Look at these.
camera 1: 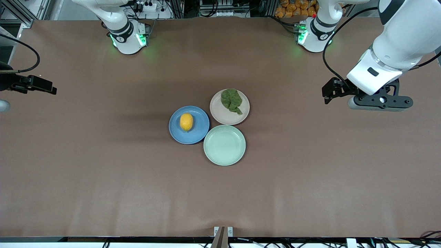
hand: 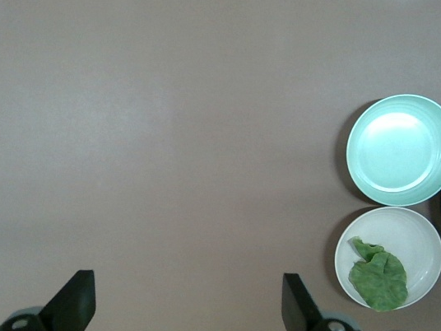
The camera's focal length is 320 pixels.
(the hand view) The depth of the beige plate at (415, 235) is 0.603 m.
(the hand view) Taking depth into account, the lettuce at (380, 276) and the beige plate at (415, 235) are 0.102 m apart.
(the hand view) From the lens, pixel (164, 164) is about 0.590 m away.
